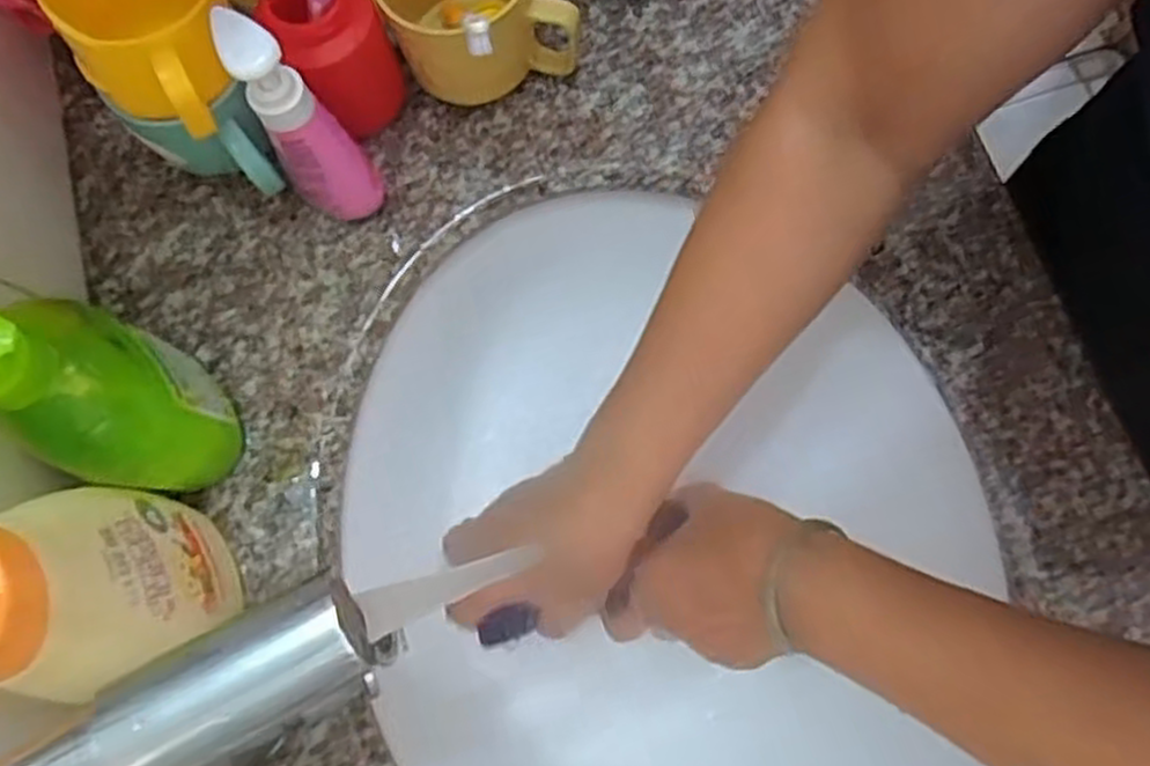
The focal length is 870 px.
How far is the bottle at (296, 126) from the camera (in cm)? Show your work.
Endpoints: (210, 16), (369, 218)
Actual size ≈ 13.1 cm
Size in the image = √((369 - 210)² + (218 - 16)²) = 257 px
Depth = focal length × actual size / size in the image = 870 × 13.1 / 257 = 44.3 cm
